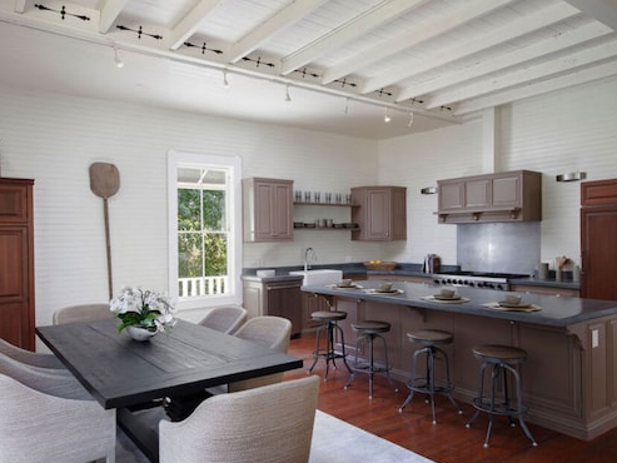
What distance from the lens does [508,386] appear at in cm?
396

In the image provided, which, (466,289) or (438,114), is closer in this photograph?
(466,289)

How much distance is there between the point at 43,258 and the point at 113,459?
3782 mm

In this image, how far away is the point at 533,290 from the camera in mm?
5858

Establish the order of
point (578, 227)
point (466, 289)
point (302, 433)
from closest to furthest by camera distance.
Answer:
point (302, 433) → point (466, 289) → point (578, 227)

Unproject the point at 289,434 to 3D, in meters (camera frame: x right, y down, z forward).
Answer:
(-0.08, 0.88, 2.10)

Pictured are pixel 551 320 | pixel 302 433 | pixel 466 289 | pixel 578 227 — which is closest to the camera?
pixel 302 433

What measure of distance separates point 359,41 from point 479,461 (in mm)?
3772

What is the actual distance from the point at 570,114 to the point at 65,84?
606cm

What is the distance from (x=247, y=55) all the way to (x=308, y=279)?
10.8 feet

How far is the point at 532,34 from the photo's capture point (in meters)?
4.59

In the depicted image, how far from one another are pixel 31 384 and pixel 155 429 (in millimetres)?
855

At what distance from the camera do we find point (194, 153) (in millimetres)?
6911

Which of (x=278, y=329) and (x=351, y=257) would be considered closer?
(x=278, y=329)

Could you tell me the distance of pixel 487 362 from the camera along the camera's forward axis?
355cm

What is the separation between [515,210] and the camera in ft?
20.9

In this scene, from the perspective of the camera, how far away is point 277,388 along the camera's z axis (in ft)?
6.69

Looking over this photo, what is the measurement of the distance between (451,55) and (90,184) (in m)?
4.39

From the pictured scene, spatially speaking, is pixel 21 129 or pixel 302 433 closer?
pixel 302 433

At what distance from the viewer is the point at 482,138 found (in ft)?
23.6

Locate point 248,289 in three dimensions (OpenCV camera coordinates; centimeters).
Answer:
(-88, 86, 722)

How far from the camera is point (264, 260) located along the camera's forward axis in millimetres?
7594

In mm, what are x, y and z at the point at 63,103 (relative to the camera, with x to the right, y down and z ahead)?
(-2884, -1507, 5913)
